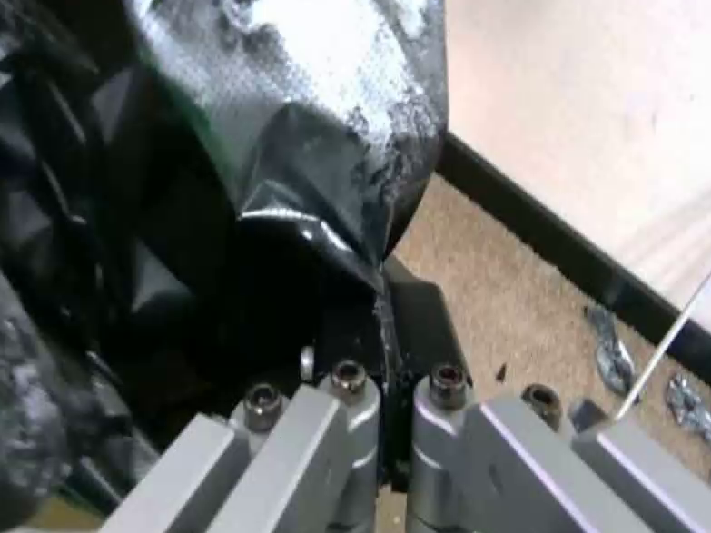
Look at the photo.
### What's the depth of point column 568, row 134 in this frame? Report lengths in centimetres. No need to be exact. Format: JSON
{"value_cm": 54}

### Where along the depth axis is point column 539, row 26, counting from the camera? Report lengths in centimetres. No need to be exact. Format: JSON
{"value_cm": 48}

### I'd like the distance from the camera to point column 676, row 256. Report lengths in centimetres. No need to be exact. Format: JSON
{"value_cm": 55}

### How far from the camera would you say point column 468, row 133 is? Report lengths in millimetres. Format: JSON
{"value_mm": 621}

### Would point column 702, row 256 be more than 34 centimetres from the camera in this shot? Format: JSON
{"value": true}

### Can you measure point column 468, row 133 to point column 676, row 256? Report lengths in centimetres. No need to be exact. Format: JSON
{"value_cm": 28}

